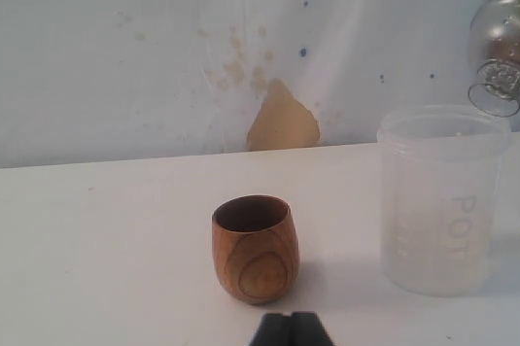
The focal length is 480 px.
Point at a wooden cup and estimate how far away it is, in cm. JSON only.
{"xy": [254, 249], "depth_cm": 37.3}
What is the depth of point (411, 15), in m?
0.65
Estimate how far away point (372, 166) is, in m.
0.64
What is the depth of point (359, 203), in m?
0.56
